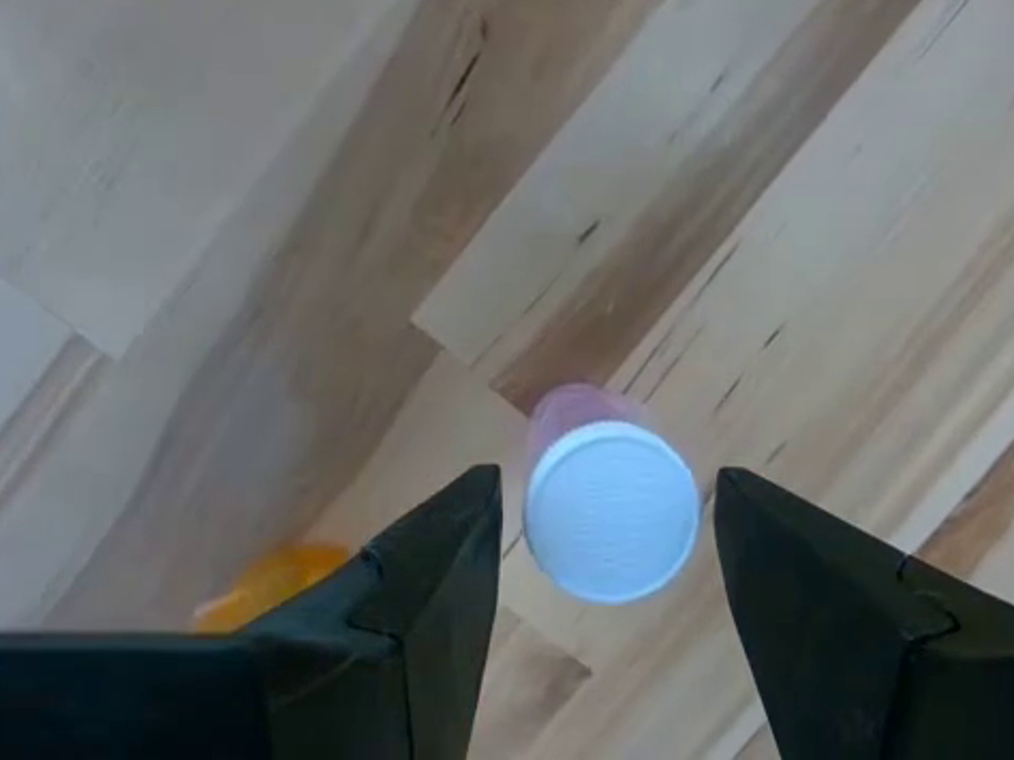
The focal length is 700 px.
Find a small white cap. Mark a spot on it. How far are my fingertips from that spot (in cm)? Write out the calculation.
Where the fingertips would meet: at (623, 501), depth: about 11.0 cm
Small white cap: at (612, 504), depth: about 9.8 cm
Forward = object depth - fingertip depth = 9.8 - 11.0 = -1.2 cm
Right of the fingertips: about -0.2 cm
Down from the fingertips: about -0.2 cm
Straight-line distance = sqrt(forward^2 + right^2 + down^2) = sqrt((-1.2)^2 + (-0.2)^2 + (-0.2)^2) = 1.2 cm
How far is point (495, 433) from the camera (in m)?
0.158
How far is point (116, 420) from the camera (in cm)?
15.1
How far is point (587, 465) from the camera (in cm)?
9.8
